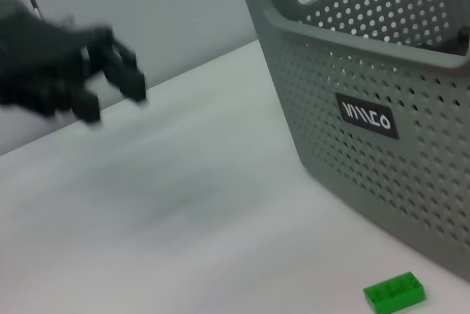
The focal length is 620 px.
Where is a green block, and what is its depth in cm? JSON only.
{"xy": [393, 292], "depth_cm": 38.5}
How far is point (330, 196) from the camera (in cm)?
51.9
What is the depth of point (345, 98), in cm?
41.9
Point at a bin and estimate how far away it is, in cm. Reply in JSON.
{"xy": [370, 62], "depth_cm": 37.3}
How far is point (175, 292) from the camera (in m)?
0.48
